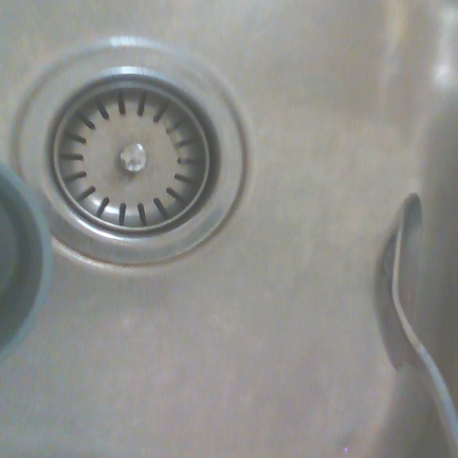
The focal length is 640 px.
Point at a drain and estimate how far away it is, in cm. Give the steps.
Location: (131, 157)
Edge pixels: (79, 53), (188, 249)
Size in the image = sqrt((188 - 79)**2 + (249 - 53)**2) = 224 px
True size ~ 11.1 cm
Depth = focal length * true size / size in the image = 640 * 11.1 / 224 = 31.7 cm
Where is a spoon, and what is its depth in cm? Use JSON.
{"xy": [410, 230], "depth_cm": 36.3}
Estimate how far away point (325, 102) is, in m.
0.356
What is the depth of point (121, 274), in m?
0.316
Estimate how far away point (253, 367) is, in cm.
33.7
